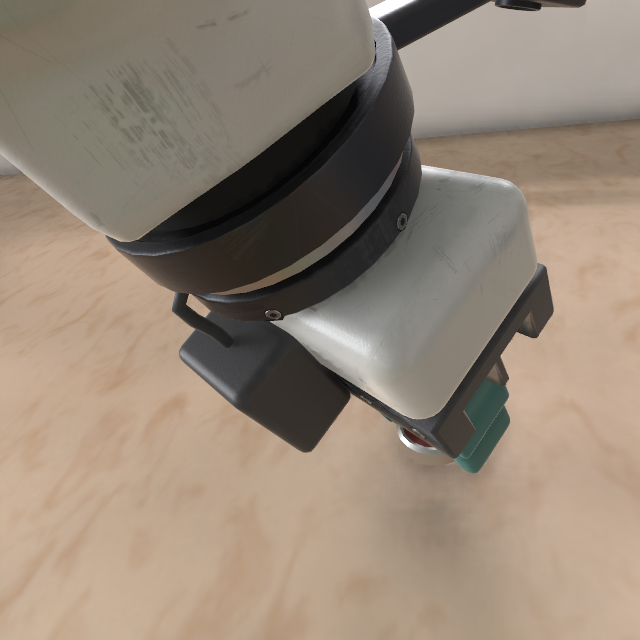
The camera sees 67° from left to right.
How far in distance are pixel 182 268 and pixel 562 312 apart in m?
0.287

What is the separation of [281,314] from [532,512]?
16.9 cm

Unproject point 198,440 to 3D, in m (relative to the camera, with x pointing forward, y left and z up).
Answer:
(0.272, 0.069, -0.069)

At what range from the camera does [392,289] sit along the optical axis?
0.091m

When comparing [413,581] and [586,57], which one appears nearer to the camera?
[413,581]

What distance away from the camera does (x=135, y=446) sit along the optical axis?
0.277m

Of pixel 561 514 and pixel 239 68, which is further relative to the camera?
pixel 561 514

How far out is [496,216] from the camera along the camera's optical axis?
3.60 inches

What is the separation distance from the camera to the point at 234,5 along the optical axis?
58 mm

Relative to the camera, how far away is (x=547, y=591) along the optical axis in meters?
0.180

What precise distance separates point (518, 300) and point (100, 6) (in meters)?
0.097

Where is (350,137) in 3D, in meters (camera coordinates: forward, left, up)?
(0.075, -0.005, 0.029)

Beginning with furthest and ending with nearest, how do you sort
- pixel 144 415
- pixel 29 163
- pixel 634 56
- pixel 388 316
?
pixel 634 56
pixel 144 415
pixel 388 316
pixel 29 163

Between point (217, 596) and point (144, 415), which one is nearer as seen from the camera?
point (217, 596)

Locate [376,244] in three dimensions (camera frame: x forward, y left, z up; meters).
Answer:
(0.093, -0.011, 0.015)

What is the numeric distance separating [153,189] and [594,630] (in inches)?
7.94

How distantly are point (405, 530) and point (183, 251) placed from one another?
0.176 meters

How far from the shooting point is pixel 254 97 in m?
0.065

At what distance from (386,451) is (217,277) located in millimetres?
183

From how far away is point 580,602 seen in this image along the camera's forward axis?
176mm

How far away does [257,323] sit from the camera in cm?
11.7

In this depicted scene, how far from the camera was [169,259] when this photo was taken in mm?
83

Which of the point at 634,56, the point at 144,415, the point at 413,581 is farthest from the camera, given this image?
the point at 634,56
